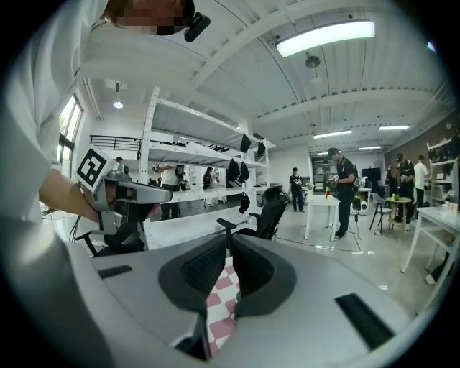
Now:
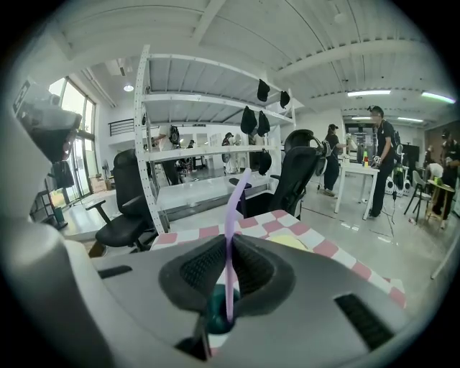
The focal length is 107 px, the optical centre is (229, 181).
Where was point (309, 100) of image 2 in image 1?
[280, 141]
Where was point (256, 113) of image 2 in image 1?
[239, 164]
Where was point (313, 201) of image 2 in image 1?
[284, 231]
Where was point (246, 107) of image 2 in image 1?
[232, 160]
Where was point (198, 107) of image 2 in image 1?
[193, 156]
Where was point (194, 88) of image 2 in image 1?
[188, 132]
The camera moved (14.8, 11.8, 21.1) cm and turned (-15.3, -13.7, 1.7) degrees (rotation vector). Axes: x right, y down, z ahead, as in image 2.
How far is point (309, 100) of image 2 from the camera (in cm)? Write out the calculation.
Match in image 1: (280, 141)
Lens distortion: too large to triangulate
Depth by eye ≈ 270.2 cm
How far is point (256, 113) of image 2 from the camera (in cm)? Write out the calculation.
Match in image 1: (239, 164)
Lens distortion: too large to triangulate
Depth by eye ≈ 106.4 cm
